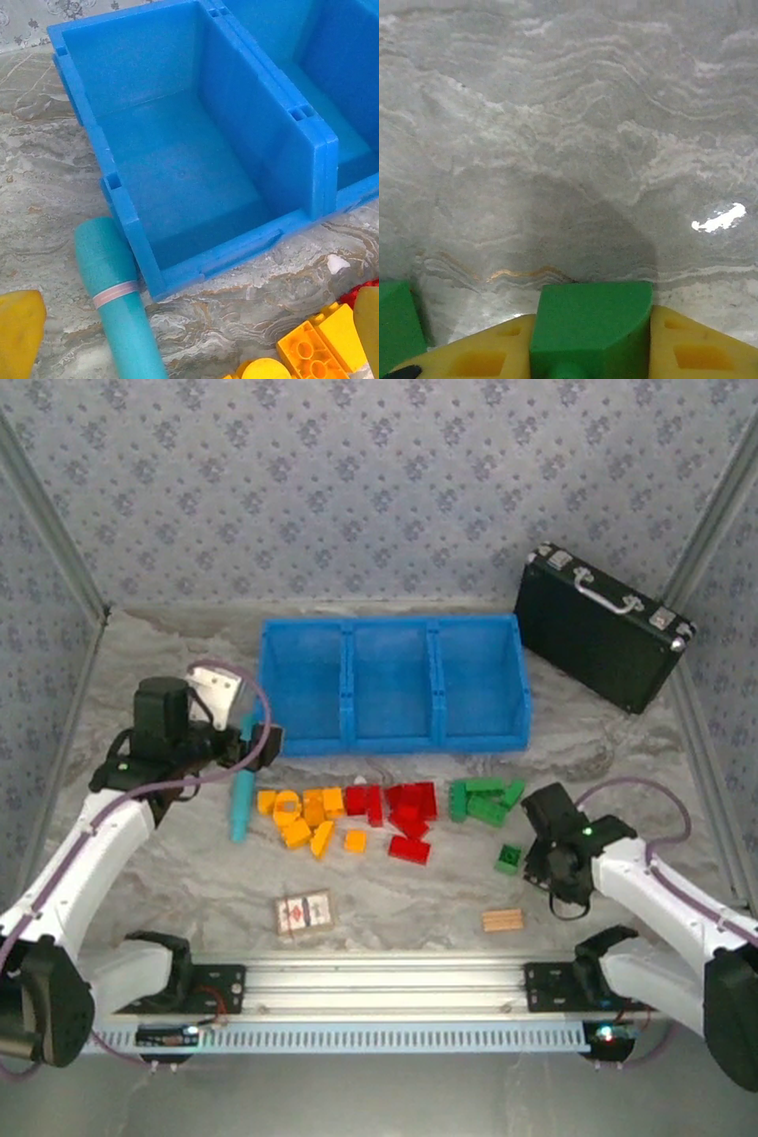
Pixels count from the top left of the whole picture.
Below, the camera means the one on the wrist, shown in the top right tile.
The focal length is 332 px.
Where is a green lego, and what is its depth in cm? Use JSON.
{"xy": [589, 326], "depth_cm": 8.0}
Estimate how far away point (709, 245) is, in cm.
9.3
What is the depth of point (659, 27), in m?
0.08
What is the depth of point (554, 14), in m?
0.08
